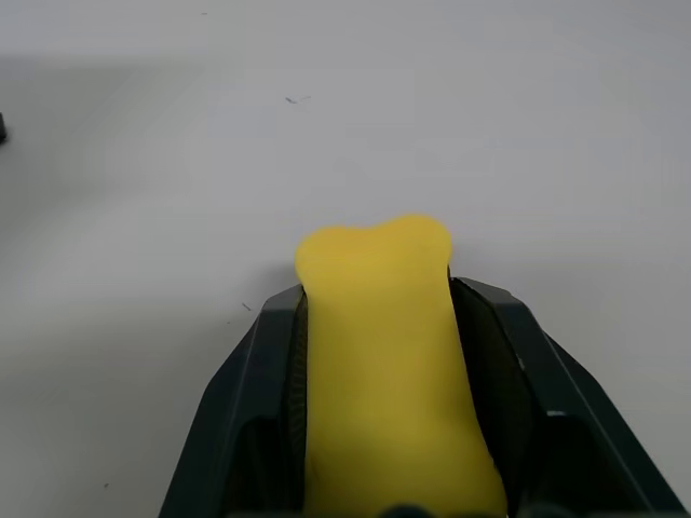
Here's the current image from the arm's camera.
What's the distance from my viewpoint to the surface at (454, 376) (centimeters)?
~8.0 cm.
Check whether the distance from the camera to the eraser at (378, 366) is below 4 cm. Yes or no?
No.
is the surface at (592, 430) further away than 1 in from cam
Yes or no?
Yes.
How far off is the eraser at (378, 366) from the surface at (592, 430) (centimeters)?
~3.6 cm.
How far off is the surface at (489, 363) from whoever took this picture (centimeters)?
~7.3 cm.
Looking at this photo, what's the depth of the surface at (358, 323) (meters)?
~0.088 m.
